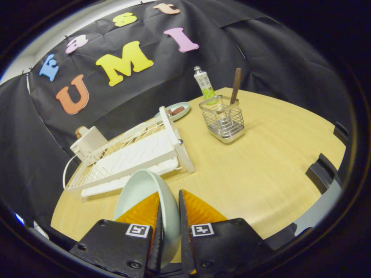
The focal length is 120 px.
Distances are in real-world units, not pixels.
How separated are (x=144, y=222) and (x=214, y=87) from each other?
0.948m

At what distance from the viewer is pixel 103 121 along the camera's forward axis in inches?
30.02

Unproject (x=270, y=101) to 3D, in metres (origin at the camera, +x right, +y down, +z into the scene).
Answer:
(0.371, -0.183, 0.411)

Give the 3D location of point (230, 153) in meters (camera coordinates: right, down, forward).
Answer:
(0.106, 0.038, 0.273)

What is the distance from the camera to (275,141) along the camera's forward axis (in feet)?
0.782

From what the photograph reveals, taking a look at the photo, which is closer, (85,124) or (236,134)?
(236,134)

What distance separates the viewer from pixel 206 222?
7.7cm

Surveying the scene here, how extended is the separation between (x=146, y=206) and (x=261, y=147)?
0.869 ft

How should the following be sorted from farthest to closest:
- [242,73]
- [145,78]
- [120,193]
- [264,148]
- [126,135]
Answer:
[242,73] → [145,78] → [126,135] → [120,193] → [264,148]

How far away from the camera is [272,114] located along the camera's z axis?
331mm

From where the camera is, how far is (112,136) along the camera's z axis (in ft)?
2.726

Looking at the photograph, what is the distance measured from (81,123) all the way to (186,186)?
96.6 cm

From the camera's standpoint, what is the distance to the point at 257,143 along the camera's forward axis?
0.262 meters

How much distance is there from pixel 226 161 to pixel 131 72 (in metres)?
0.829

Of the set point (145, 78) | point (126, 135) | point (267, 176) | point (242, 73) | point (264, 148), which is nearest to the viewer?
point (267, 176)

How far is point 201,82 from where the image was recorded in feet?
1.632

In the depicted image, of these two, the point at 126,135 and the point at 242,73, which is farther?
the point at 242,73

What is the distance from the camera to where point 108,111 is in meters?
0.742

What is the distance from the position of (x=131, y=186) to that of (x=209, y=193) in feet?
0.490

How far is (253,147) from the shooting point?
0.259m

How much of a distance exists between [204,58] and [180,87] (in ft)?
1.117

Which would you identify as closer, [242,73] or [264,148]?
[264,148]

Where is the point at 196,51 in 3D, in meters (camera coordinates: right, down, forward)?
(0.108, -0.723, 0.675)
